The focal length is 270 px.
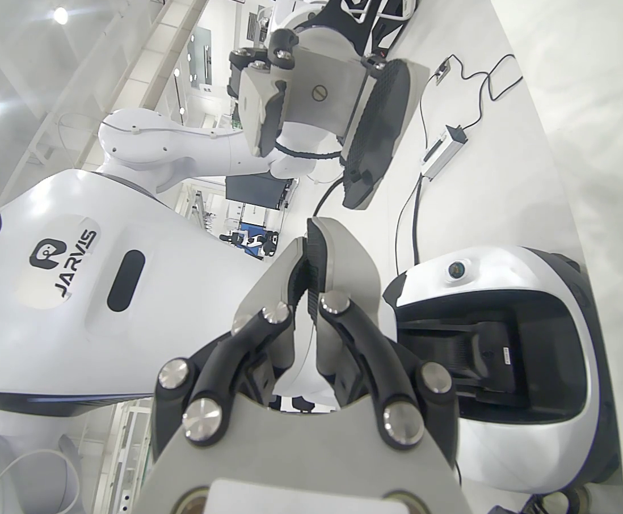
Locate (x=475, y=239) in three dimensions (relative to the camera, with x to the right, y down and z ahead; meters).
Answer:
(0.685, -0.078, 1.127)

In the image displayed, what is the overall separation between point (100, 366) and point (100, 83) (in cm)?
562.3

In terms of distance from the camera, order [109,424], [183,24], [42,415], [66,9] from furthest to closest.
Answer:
[183,24] → [109,424] → [66,9] → [42,415]

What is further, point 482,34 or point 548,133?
point 482,34

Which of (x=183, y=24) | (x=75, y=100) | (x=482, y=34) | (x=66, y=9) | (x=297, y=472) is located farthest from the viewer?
(x=183, y=24)

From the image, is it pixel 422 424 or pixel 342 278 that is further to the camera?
pixel 342 278

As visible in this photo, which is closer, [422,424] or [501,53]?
[422,424]

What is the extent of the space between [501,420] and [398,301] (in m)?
0.462

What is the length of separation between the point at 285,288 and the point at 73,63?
5517mm

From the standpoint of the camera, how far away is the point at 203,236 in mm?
393

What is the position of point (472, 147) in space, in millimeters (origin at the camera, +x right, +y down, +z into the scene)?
(746, -503, 1215)

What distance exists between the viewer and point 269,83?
4.57 inches

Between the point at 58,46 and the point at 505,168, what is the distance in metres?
5.236

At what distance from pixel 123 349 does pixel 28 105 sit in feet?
15.706

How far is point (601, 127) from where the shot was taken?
0.233 metres

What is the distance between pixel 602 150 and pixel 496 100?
3.934 feet

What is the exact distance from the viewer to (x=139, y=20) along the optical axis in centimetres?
420.2

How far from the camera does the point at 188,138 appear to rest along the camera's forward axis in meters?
0.431

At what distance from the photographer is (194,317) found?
0.339 metres

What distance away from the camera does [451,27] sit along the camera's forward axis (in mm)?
1476

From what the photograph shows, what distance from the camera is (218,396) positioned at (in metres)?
0.066

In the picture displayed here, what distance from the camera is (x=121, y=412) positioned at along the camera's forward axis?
4.135 metres

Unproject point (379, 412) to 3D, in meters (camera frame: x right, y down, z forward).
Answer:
(0.016, 0.035, 0.064)
